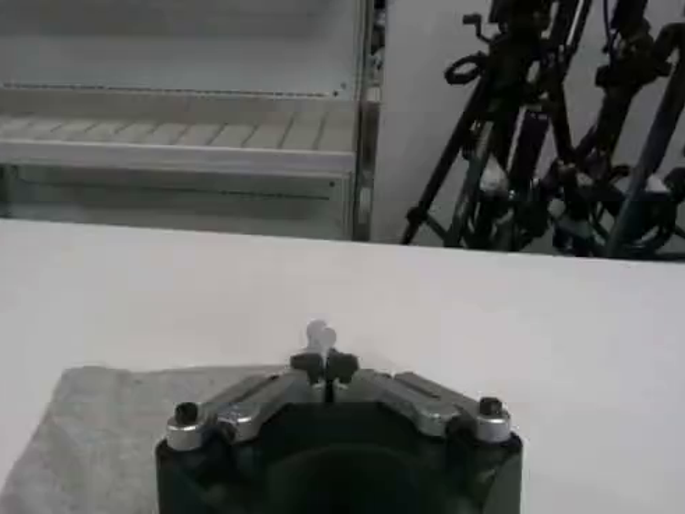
The front-to-back separation from the grey sleeve located at (x=96, y=435) back to the spot at pixel (x=145, y=238) is 12.2 cm.
In camera coordinates, the spot at pixel (x=364, y=175) has a depth of 61.4 cm.
The picture puts the spot at pixel (x=264, y=144) at a depth of 65.9 cm.
distance from the grey sleeve located at (x=96, y=435) to the spot at pixel (x=364, y=175) is roughly 49.6 cm
The range from the camera to the spot at pixel (x=106, y=415) is 17.3 cm.
